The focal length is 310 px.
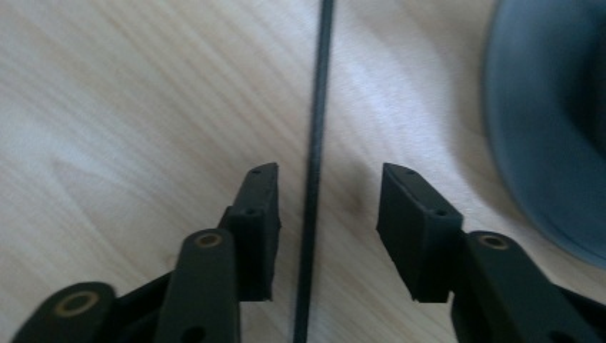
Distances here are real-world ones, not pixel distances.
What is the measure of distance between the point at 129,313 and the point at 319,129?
0.272ft

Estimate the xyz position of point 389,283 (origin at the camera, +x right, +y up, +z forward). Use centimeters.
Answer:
(3.5, -4.6, 12.6)

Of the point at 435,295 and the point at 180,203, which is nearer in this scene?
the point at 435,295

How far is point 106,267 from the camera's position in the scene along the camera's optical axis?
12.5 cm

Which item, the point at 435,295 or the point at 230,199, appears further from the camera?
the point at 230,199

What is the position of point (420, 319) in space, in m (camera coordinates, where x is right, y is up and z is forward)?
(0.049, -0.062, 0.128)

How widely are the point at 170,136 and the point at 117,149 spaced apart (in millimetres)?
21

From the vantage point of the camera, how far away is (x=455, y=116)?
118 mm

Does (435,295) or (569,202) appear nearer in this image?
(435,295)

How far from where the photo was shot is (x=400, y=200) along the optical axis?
0.266 feet

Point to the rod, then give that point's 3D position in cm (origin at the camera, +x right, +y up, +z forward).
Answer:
(319, 107), at (0.6, 2.4, 11.7)

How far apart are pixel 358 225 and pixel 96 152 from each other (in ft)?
0.347

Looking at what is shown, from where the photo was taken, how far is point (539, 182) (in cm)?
11.8

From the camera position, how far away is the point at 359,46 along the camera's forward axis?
11.5 centimetres

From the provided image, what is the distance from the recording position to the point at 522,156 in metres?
0.117

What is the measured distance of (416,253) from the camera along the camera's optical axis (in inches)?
2.87

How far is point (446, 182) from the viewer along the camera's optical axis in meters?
0.121

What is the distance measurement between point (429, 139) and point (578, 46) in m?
0.061
